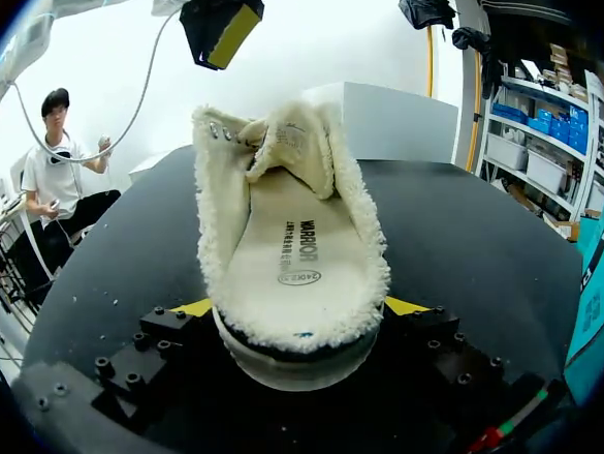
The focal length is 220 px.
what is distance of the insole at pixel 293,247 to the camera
I'd say 11.6 cm.
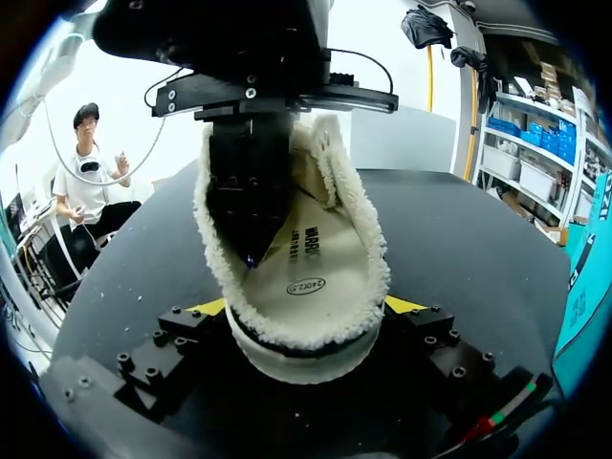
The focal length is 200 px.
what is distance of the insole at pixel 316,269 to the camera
I'd say 10.1 cm.
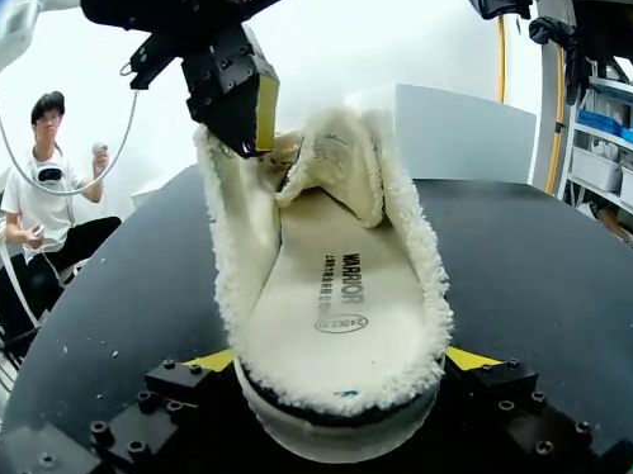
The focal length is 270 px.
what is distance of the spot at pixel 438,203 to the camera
I'd say 28.0 cm.
